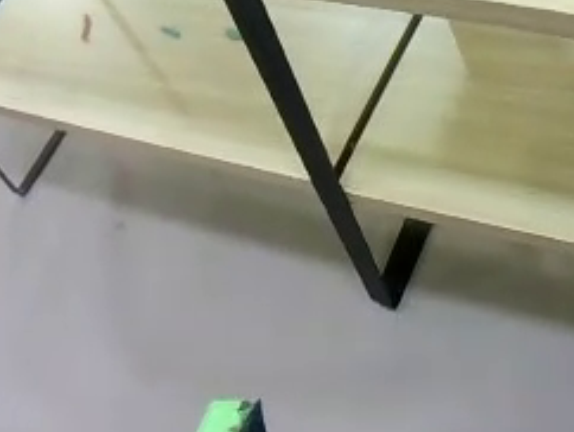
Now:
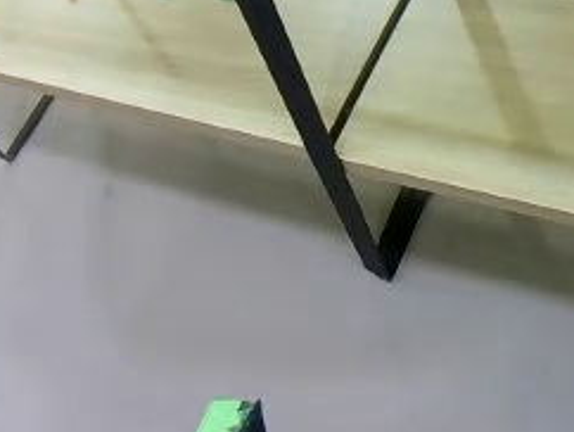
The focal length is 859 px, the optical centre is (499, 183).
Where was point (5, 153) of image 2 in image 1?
[18, 187]
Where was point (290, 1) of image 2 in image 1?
[296, 41]
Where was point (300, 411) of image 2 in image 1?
[305, 431]
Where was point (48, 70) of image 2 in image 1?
[60, 106]
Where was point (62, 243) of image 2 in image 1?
[75, 275]
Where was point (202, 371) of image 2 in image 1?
[213, 399]
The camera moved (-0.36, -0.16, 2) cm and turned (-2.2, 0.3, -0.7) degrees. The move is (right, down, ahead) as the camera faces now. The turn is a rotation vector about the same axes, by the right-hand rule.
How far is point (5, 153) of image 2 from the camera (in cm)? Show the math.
In image 1: (18, 187)
Lens distortion: too large to triangulate
Depth ≈ 73.8 cm
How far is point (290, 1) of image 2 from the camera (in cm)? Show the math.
In image 1: (296, 41)
Lens distortion: too large to triangulate
Depth ≈ 57.9 cm
